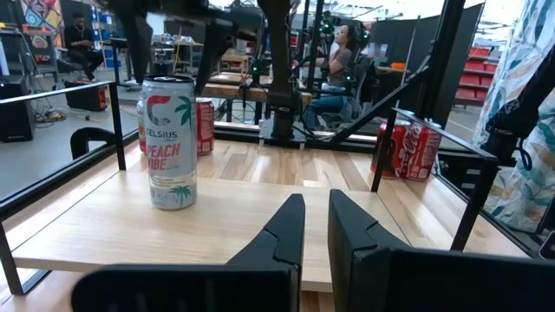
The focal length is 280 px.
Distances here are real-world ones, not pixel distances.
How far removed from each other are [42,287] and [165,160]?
0.577 feet

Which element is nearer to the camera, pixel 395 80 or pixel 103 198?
pixel 103 198

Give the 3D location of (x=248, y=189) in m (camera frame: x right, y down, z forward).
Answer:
(-0.047, 0.047, 0.430)

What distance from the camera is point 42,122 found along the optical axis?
3390 mm

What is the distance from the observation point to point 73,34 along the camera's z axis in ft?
13.090

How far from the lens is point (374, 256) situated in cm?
6.3

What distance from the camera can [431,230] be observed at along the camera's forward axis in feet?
1.445

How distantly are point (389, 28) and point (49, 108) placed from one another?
480.4 cm

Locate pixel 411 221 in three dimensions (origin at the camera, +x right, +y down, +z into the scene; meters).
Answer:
(0.217, 0.103, 0.458)

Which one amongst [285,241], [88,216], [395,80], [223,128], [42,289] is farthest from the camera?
[395,80]

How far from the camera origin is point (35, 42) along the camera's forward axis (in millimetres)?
4027

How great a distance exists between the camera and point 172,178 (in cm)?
34.4

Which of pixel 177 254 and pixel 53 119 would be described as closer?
pixel 177 254

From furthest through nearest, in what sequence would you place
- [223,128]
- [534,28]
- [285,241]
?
[534,28]
[223,128]
[285,241]

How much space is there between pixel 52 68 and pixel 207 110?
4.990 meters

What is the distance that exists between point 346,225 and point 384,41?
14.710 ft

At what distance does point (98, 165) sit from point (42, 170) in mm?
2390

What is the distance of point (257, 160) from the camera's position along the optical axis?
0.660 m

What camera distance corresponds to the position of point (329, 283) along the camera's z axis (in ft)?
0.885

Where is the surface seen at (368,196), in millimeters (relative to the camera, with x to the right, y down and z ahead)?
(165, 70, 515)

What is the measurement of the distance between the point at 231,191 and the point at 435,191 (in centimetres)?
42.7

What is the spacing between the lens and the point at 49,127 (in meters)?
3.272

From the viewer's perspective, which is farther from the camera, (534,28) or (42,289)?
(534,28)
